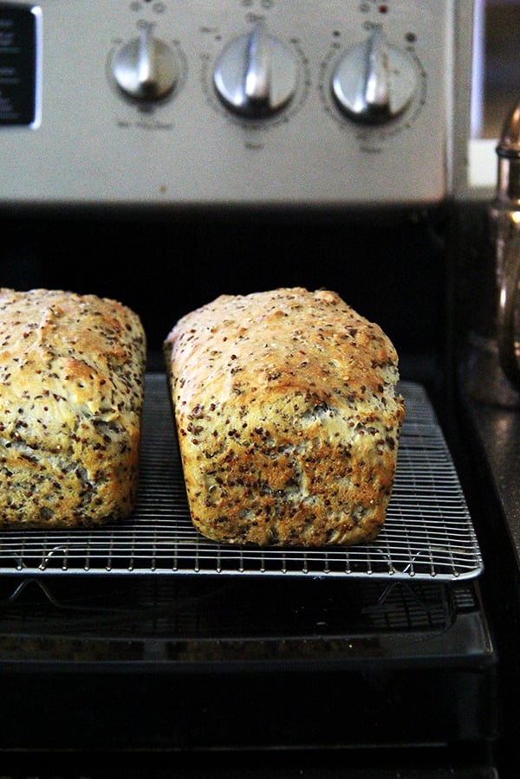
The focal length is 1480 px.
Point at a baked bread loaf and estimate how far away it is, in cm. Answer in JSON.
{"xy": [284, 417], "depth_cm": 71.8}
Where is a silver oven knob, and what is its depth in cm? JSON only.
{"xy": [374, 80], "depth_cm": 86.9}
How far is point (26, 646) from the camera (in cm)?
68.5
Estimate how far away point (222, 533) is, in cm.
73.5
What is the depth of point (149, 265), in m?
0.98
